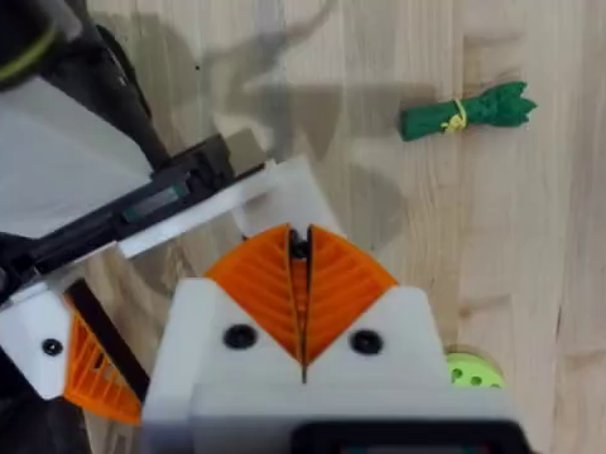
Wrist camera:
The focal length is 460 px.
How far off is the vegetable at (466, 111) from whoever took this picture?
A: 73.2 centimetres B: 35.4 centimetres
Answer:
B
Verify: point (415, 428) has smaller depth from the camera than point (268, 39).
A: Yes B: No
Answer:
A
Going by depth from the camera, is point (505, 328) the nearer one relative to point (32, 333)?
A: No B: Yes
Answer:
A
I need to know which is nearer the camera, point (51, 35) or point (248, 254).
A: point (248, 254) B: point (51, 35)
Answer:
B
